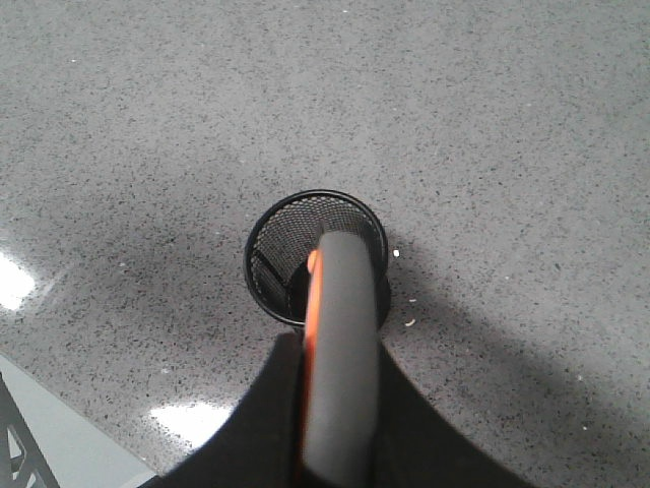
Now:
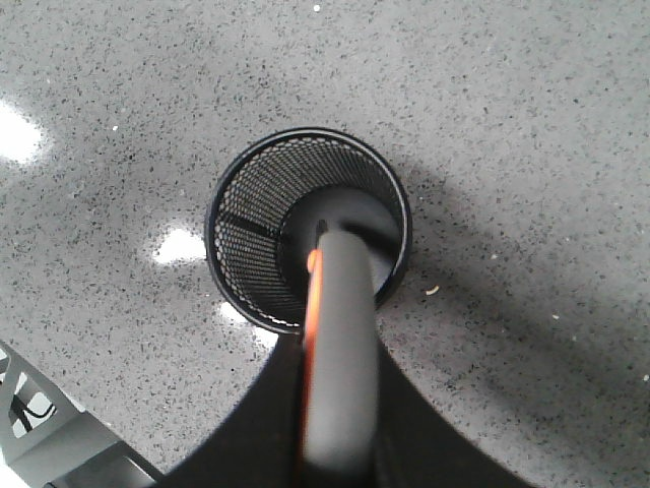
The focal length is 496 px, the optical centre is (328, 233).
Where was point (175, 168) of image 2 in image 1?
[207, 245]
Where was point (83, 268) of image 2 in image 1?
[129, 328]
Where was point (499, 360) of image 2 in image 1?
[466, 373]
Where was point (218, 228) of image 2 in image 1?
[253, 259]
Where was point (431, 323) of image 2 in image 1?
[411, 349]
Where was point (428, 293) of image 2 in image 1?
[407, 325]
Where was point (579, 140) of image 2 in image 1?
[505, 209]
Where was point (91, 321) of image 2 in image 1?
[133, 371]
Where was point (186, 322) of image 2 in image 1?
[213, 364]
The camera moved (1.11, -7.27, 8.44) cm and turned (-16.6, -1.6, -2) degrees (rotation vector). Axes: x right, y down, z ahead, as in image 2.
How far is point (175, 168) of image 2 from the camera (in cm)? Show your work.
Match in image 1: (207, 245)
Lens distortion: small
Corrected for the turn = (207, 245) rotated by (16.6, 1.6, 2) degrees = (220, 94)
Disparity in y = 94 − 168 = -74 px
Pixels from centre = 94 − 233 = -139 px
Depth = (focal length × move down − pixels from centre × move ahead) / disparity = (496 × (-7.27) − (-139) × 8.44) / (-74) = (-3605.92 − (-1173.16)) / (-74) = -2432.76 / (-74) = 32.9 cm
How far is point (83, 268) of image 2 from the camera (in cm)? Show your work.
Match in image 1: (129, 328)
Lens distortion: small
Corrected for the turn = (129, 328) rotated by (16.6, 1.6, 2) degrees = (146, 176)
Disparity in y = 176 − 268 = -92 px
Pixels from centre = 176 − 233 = -57 px
Depth = (focal length × move down − pixels from centre × move ahead) / disparity = (496 × (-7.27) − (-57) × 8.44) / (-92) = (-3605.92 − (-481.08)) / (-92) = -3124.84 / (-92) = 34.0 cm
